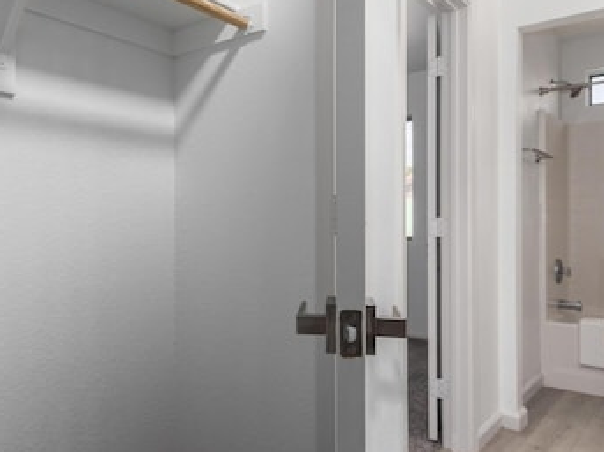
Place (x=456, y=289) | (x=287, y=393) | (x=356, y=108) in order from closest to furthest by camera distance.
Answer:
(x=356, y=108) < (x=287, y=393) < (x=456, y=289)

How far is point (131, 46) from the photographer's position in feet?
4.67

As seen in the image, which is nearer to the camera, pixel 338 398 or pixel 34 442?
pixel 338 398

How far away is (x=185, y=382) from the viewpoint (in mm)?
1629

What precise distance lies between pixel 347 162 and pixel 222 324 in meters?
0.88

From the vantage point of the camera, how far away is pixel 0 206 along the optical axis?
1.13 meters

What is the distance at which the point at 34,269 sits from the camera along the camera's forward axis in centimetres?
121

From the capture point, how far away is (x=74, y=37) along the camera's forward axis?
4.11 ft

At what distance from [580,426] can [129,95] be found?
277cm

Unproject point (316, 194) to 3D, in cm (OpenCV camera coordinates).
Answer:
(3, -9, 136)

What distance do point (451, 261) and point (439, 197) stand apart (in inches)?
11.8

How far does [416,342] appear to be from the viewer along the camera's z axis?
4169mm

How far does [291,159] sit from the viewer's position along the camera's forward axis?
4.60 feet

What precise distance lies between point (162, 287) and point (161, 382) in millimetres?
310

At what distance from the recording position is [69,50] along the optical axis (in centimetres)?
124

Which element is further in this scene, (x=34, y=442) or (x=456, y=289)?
(x=456, y=289)

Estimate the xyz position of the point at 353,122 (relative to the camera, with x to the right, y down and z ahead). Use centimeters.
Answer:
(8, -17, 81)

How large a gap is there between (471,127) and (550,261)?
1.86 m

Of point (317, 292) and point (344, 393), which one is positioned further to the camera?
point (317, 292)

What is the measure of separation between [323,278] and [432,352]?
54.4 inches

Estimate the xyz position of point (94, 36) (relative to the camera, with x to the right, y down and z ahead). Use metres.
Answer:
(-0.61, -0.56, 1.31)

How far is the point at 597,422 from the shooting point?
9.58ft

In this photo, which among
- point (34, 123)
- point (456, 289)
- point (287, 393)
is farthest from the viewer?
point (456, 289)
